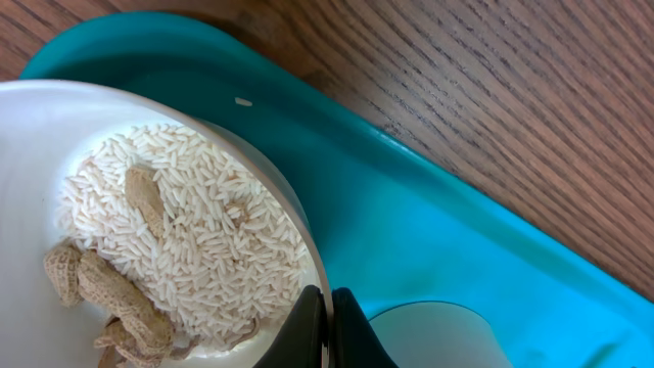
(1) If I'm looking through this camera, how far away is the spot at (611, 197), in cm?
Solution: 13.2 cm
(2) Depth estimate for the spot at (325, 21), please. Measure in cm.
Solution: 10.7 cm
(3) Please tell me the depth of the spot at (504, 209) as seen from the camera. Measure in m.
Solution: 0.127 m
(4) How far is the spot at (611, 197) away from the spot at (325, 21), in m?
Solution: 0.131 m
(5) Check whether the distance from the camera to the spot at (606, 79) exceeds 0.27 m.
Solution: nope
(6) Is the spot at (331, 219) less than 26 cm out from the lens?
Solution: yep
